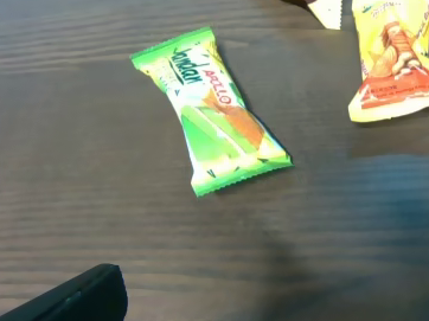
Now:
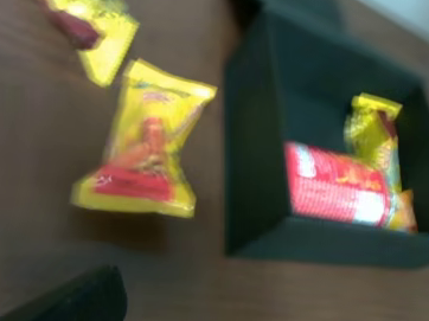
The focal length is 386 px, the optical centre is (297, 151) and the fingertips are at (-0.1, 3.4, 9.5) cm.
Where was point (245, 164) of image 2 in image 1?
out of view
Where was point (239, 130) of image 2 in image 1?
out of view
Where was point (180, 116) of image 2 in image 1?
[415, 15]
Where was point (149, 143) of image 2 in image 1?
[394, 45]
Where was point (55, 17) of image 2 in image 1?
out of view
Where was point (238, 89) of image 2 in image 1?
out of view
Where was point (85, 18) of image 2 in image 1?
out of view
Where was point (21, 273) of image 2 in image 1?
[330, 190]
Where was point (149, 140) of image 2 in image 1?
[392, 42]
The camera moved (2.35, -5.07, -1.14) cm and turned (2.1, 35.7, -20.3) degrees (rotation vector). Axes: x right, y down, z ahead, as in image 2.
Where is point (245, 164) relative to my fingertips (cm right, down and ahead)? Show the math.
Match in image 1: out of view, so can't triangulate
Depth ≈ 27.3 cm
Right of the camera = (x - centre x) * depth / focal length = (245 - 297) * 27.3 / 386 = -3.7 cm
Down from the camera = (y - centre y) * depth / focal length = (164 - 151) * 27.3 / 386 = 0.9 cm
Offset = (right, down, depth) - fingertips = (-3.7, 0.9, 27.3) - (-0.1, 3.4, 9.5) = (-3.6, -2.5, 17.8) cm
Would the fingertips close on that exact spot? no
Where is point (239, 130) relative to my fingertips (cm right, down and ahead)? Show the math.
Match in image 1: out of view, so can't triangulate
Depth ≈ 29.5 cm
Right of the camera = (x - centre x) * depth / focal length = (239 - 297) * 29.5 / 386 = -4.4 cm
Down from the camera = (y - centre y) * depth / focal length = (130 - 151) * 29.5 / 386 = -1.6 cm
Offset = (right, down, depth) - fingertips = (-4.4, -1.6, 29.5) - (-0.1, 3.4, 9.5) = (-4.3, -5.0, 20.0) cm
Would the fingertips close on that exact spot? no
